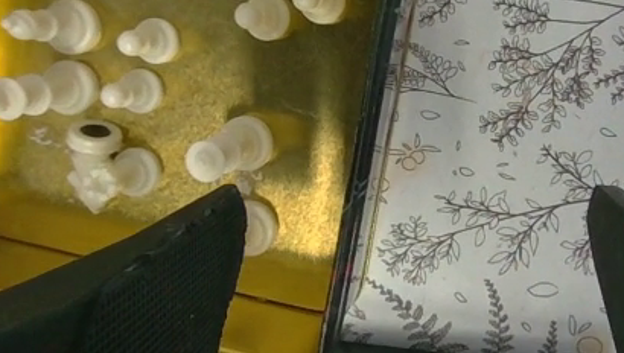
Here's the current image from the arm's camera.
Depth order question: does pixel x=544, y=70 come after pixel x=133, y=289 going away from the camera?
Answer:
Yes.
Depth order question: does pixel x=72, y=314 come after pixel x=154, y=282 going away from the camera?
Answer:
No.
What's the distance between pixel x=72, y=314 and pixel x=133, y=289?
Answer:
Around 0.6 in.
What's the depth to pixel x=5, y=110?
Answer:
Around 8.7 in.
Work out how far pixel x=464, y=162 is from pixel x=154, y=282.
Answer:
Around 5.7 in.
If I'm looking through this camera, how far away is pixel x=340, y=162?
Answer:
Around 9.2 in.
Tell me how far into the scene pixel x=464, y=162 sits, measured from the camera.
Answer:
Around 8.9 in.
